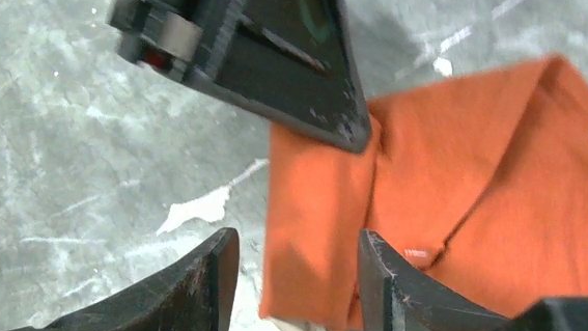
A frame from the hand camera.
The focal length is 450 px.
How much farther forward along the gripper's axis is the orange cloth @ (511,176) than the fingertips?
3.4 cm

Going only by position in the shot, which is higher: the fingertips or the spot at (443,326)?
The fingertips

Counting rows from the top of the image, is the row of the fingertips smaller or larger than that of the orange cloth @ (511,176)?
Larger

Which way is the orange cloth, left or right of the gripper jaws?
Right

